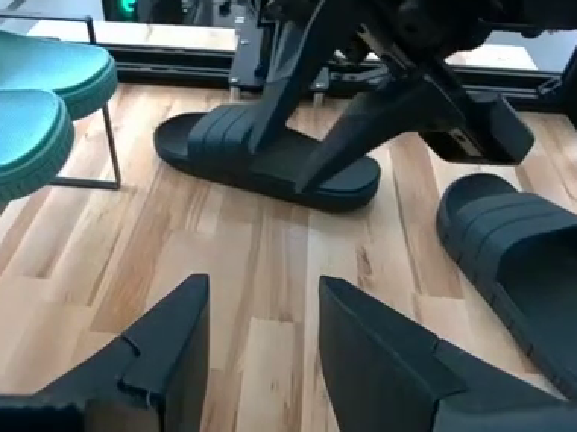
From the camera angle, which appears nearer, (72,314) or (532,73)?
(72,314)

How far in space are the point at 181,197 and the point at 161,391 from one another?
0.458 meters

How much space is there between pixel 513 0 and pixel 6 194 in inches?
10.53

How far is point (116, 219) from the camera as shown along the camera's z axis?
47.5 centimetres

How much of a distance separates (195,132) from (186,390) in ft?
1.502

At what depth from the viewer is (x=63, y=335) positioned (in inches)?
14.90

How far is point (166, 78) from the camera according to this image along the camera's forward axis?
0.657 meters

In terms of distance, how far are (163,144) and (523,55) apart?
0.549 meters

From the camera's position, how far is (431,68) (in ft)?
0.789

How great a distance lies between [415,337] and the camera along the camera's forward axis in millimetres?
79

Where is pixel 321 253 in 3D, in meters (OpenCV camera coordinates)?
(0.029, 0.035, 0.467)

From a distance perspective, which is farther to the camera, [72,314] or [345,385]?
[72,314]

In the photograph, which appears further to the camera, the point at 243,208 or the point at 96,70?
the point at 243,208

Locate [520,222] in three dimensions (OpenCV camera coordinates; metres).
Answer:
(0.188, 0.005, 0.429)

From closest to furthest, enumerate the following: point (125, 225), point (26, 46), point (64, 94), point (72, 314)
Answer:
point (64, 94) < point (26, 46) < point (72, 314) < point (125, 225)

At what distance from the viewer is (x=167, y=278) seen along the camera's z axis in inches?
16.93

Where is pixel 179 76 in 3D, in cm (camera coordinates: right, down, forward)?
(-14.9, -19.0, 65.5)

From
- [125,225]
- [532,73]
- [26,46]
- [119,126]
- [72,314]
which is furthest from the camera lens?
[532,73]

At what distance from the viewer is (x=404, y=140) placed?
1.995 feet

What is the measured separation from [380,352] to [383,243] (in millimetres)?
417

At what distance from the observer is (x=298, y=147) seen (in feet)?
1.751

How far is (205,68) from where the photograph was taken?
0.667 meters

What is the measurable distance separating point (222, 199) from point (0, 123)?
259 mm
